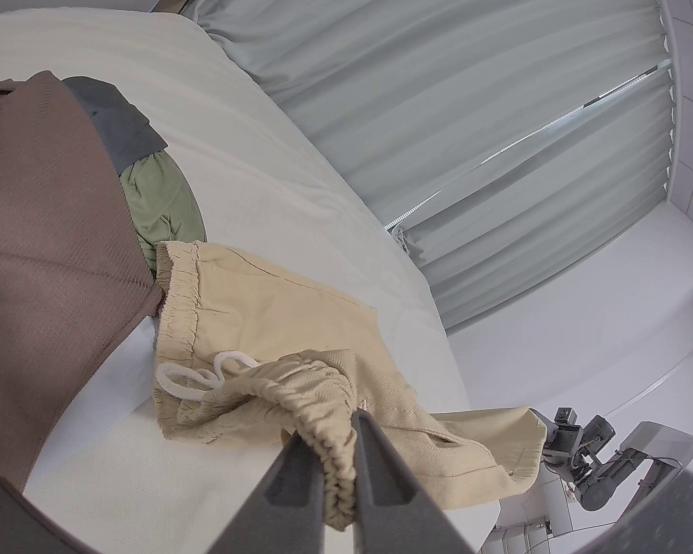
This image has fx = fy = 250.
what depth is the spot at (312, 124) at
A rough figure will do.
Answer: 1005 millimetres.
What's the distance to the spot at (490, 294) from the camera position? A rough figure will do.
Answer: 1916 millimetres.
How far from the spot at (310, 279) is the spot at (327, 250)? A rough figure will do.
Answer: 154 millimetres.
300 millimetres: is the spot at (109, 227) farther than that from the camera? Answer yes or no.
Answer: No.
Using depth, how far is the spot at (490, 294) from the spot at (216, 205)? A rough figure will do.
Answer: 2129 millimetres.
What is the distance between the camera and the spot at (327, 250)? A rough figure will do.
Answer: 553 millimetres.
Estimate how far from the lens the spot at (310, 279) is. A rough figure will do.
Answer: 414 millimetres.
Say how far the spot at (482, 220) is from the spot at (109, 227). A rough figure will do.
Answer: 1653 millimetres.
